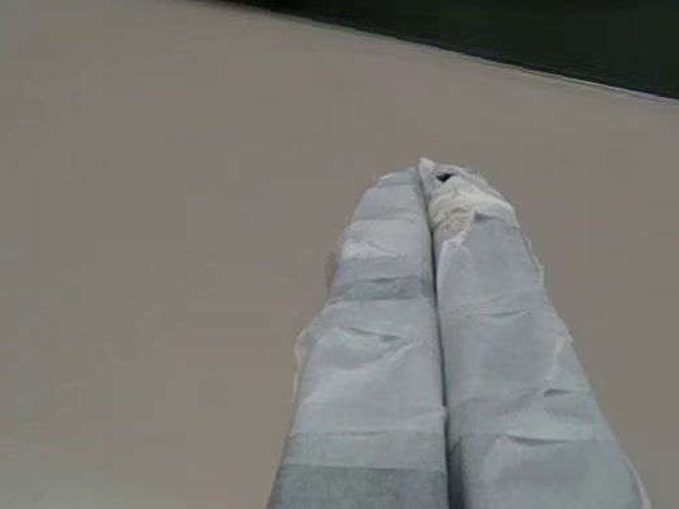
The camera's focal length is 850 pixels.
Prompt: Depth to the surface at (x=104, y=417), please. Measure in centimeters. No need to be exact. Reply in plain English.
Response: In camera coordinates, the surface at (x=104, y=417) has a depth of 29 cm.

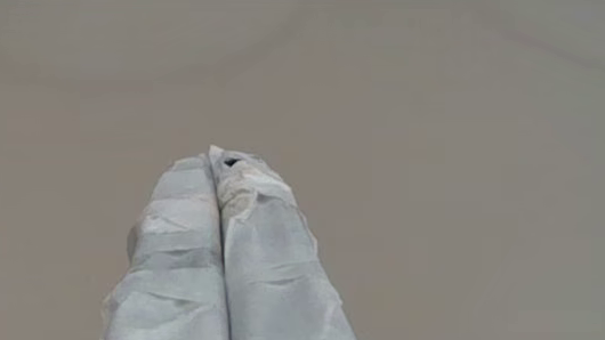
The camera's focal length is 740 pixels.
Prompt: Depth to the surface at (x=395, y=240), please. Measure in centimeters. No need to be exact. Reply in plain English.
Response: In camera coordinates, the surface at (x=395, y=240) has a depth of 29 cm.

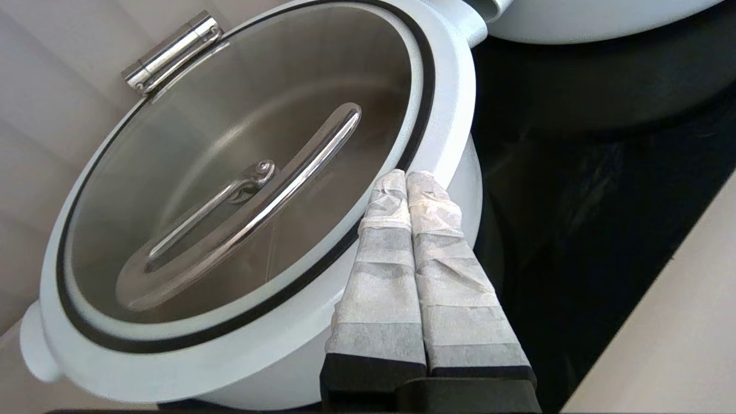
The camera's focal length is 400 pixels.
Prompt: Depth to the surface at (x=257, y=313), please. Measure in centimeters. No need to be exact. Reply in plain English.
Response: In camera coordinates, the surface at (x=257, y=313) has a depth of 18 cm.

